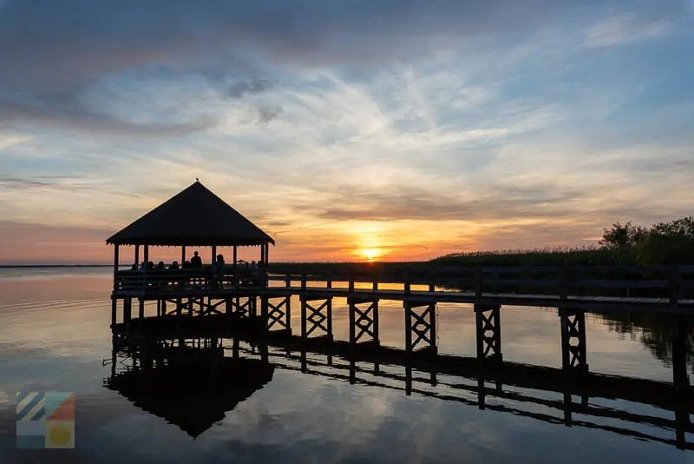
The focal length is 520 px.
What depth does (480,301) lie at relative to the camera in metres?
19.1

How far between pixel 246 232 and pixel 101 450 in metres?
17.5

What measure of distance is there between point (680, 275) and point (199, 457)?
13.8 meters

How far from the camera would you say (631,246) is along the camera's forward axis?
165 ft

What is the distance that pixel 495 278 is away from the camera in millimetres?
18828

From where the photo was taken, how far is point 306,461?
31.8 feet

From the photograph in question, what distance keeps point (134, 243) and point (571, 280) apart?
21.4 metres

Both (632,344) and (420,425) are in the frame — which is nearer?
(420,425)

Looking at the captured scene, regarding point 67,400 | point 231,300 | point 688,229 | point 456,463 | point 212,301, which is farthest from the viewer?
point 212,301

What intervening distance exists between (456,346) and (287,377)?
8440mm

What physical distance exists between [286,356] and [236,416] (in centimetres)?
763

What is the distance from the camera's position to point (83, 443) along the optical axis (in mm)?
10805

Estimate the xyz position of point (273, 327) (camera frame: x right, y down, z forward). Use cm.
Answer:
(-412, 533, 2933)

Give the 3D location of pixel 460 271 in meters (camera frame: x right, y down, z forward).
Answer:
(4.19, 1.46, 19.33)

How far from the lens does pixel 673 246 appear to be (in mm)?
36500

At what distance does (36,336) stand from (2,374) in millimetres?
9358

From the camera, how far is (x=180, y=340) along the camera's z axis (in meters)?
23.7

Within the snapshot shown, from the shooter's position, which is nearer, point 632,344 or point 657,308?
point 657,308

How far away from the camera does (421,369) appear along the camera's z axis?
17.5 metres

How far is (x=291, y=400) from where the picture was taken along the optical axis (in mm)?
13930

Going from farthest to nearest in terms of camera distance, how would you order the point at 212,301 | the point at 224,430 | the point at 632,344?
1. the point at 212,301
2. the point at 632,344
3. the point at 224,430

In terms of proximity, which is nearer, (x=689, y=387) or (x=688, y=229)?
(x=689, y=387)

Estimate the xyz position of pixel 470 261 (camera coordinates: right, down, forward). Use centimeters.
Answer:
(1376, 323, 5812)
